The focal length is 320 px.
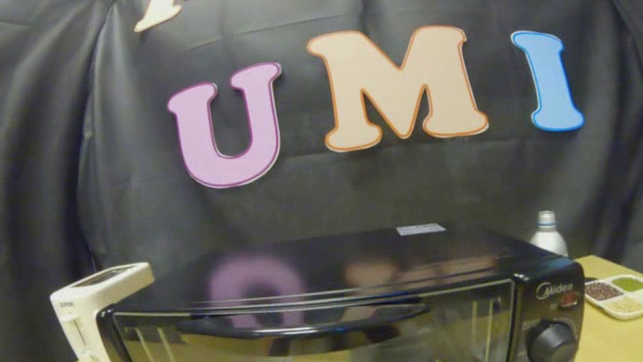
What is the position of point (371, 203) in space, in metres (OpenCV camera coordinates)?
(0.104, 0.051, 0.662)

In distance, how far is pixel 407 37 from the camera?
645 millimetres

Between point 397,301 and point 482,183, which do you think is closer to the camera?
point 397,301

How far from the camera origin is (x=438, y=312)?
0.518ft

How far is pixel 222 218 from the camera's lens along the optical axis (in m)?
0.718

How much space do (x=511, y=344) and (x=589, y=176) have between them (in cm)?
68.9

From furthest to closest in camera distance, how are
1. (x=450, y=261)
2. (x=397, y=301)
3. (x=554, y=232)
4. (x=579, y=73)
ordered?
(x=579, y=73) > (x=554, y=232) > (x=450, y=261) > (x=397, y=301)

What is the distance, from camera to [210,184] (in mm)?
724

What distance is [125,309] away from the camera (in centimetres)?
17.7

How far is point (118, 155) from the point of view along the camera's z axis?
76.3 cm

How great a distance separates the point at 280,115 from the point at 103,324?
0.592 m

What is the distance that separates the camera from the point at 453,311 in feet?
0.518

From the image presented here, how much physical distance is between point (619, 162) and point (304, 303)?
878mm

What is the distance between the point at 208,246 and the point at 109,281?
0.318 meters

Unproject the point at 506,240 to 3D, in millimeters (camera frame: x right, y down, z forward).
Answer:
(153, 51, 233)

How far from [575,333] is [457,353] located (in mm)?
87

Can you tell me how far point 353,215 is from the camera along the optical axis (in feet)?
2.190

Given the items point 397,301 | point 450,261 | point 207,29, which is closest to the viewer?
point 397,301

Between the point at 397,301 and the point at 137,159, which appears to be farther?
the point at 137,159

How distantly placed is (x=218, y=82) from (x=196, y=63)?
0.347ft

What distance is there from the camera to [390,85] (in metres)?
0.647

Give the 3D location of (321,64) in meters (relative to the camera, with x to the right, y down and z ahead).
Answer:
(-0.005, -0.295, 0.670)

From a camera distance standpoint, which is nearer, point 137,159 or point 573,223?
point 573,223
